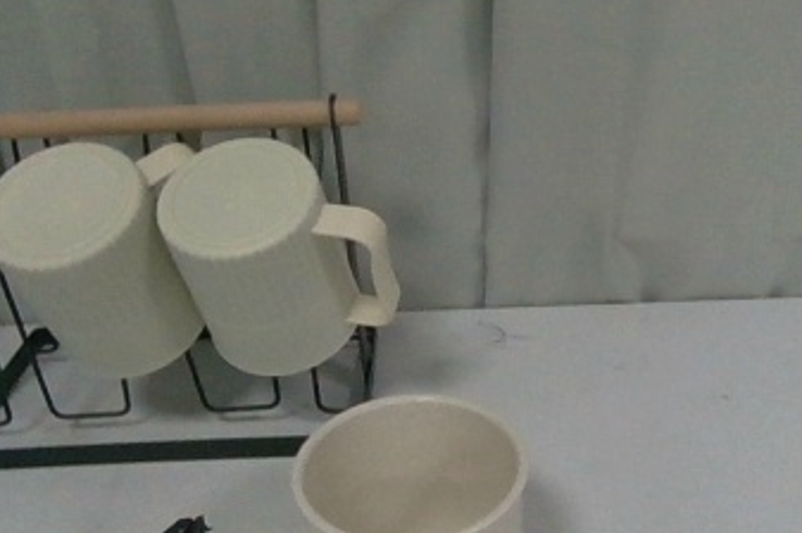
Would you disagree or agree with calling it a mistake to say the small white mug seen at (65, 222) is left of the gripper from the camera's view? disagree
Scanning the image column by column from left to right, which do you reach first, the cup seen at (410, 479) or the small white mug seen at (65, 222)? the small white mug
To get the cup seen at (410, 479) farther from the gripper, should someone slide it right or left in the camera image? left
